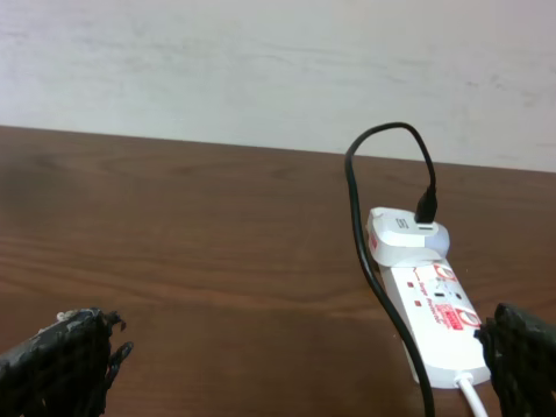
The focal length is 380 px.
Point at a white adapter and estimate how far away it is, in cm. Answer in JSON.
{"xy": [408, 244], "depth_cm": 34.0}
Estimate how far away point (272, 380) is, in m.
0.266
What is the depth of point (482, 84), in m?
0.573
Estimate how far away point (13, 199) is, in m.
0.438
